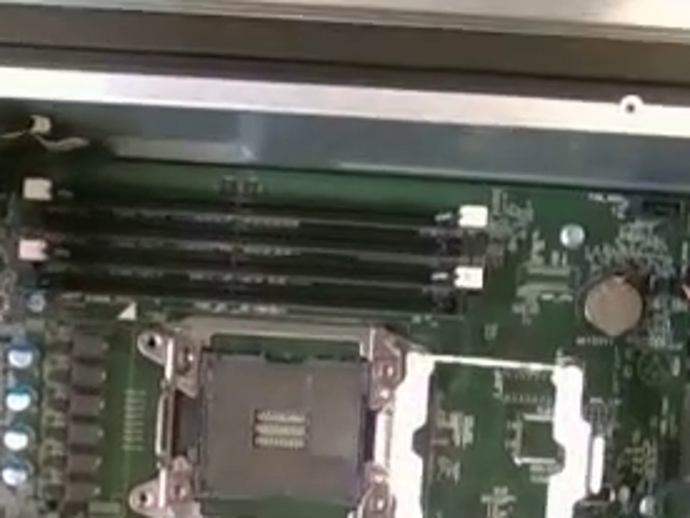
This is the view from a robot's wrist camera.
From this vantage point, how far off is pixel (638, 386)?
14.4 inches.

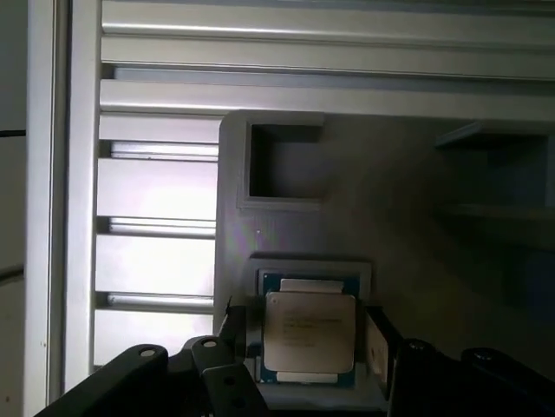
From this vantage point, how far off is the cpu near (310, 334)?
6.2 inches.

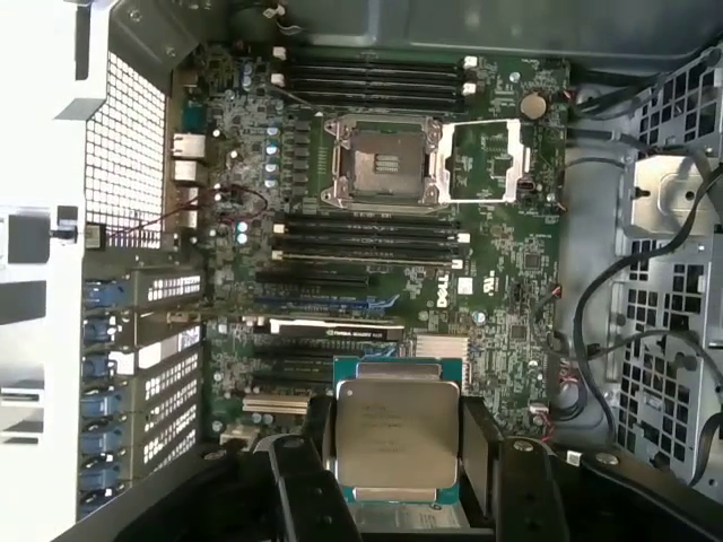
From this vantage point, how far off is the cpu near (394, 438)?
6.1 inches.

